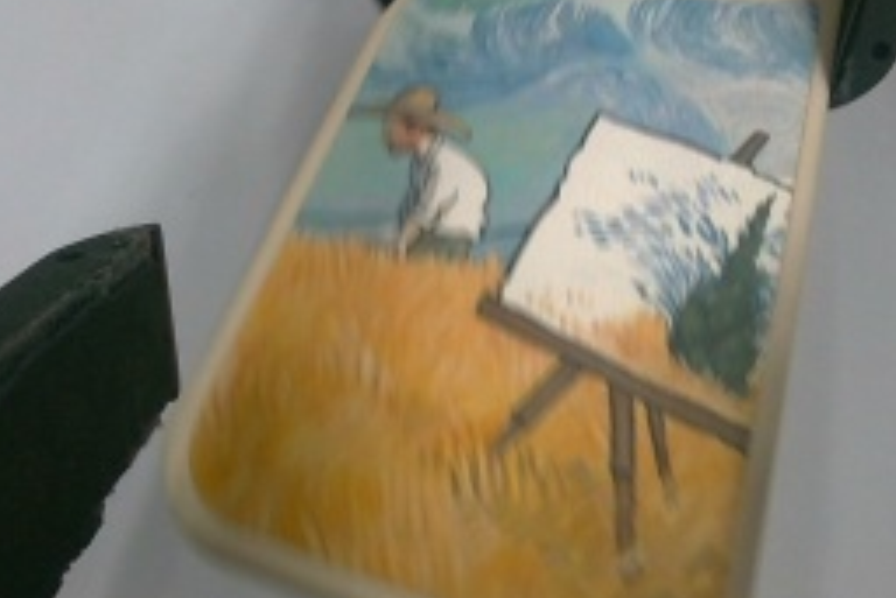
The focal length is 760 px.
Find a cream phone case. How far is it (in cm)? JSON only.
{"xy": [474, 421], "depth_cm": 10.9}
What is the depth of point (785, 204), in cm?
12.3
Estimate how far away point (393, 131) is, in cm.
12.9
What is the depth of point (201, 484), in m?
0.10
